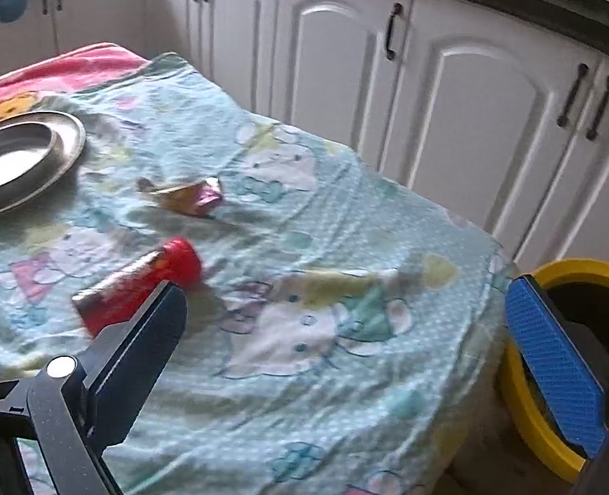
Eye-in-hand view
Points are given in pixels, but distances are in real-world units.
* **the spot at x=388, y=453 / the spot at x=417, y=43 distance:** 76.6 centimetres
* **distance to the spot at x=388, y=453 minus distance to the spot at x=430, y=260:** -10.8 centimetres
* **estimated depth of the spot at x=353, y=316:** 26.2 centimetres
